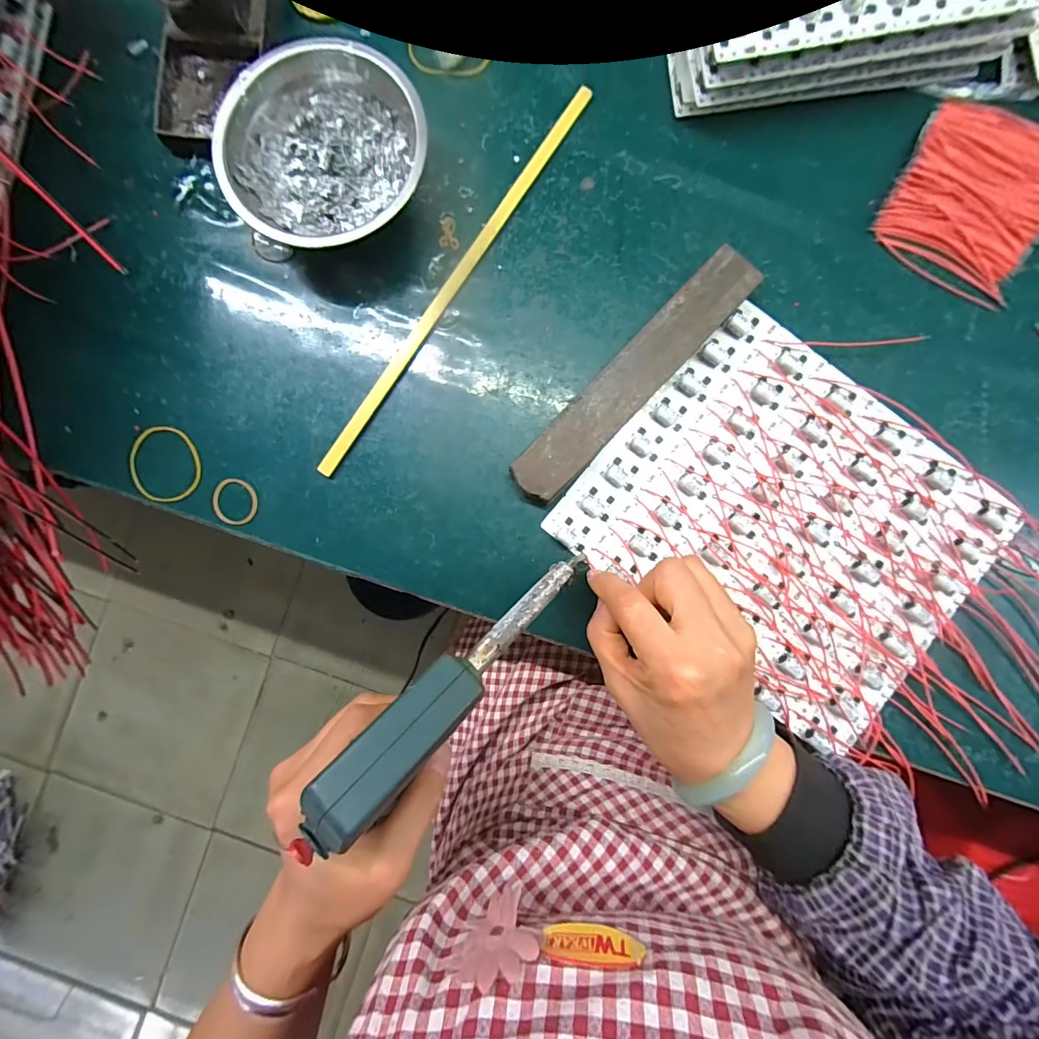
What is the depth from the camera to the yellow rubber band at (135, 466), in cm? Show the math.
Opposite edges: (164, 425), (164, 505)
Physical size across the line of sight ≈ 5.3 cm
Size in the image = 505 - 425 = 80 px
Focal length ≈ 450 px
Distance = focal length · physical size / size in the image = 450 · 5.3 / 80 = 29.8 cm
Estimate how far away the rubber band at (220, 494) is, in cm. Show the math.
Opposite edges: (234, 478), (234, 528)
Physical size across the line of sight ≈ 3.3 cm
Size in the image = 528 - 478 = 50 px
Distance = focal length · physical size / size in the image = 450 · 3.3 / 50 = 29.7 cm
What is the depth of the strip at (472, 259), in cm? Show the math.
Opposite edges: (590, 89), (322, 476)
Physical size across the line of sight ≈ 31.8 cm
Size in the image = √((590 - 322)² + (476 - 89)²) = 471 px
Distance = focal length · physical size / size in the image = 450 · 31.8 / 471 = 30.4 cm
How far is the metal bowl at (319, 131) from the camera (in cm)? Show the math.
Opposite edges: (210, 143), (427, 143)
Physical size across the line of sight ≈ 14.0 cm
Size in the image = 427 - 210 = 217 px
Distance = focal length · physical size / size in the image = 450 · 14.0 / 217 = 29.0 cm
